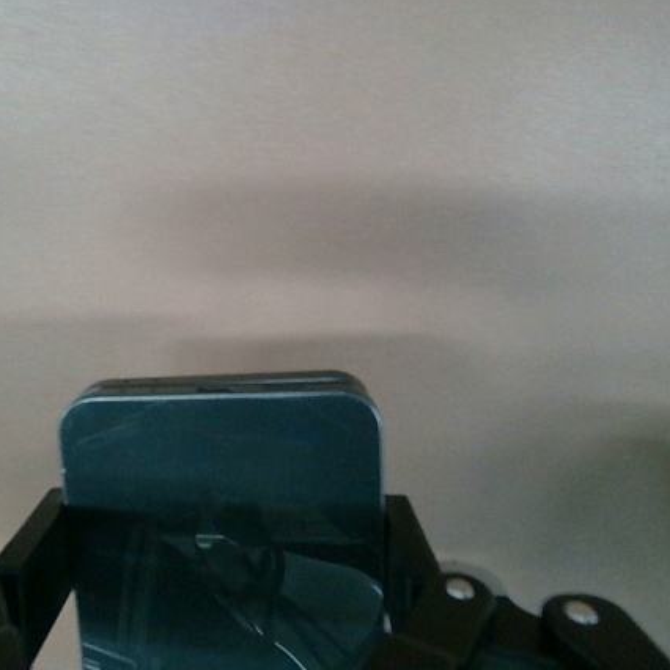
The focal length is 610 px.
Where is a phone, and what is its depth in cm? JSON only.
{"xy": [224, 493], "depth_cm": 13.8}
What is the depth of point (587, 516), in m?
0.237
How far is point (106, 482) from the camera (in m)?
0.139
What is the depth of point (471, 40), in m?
0.195
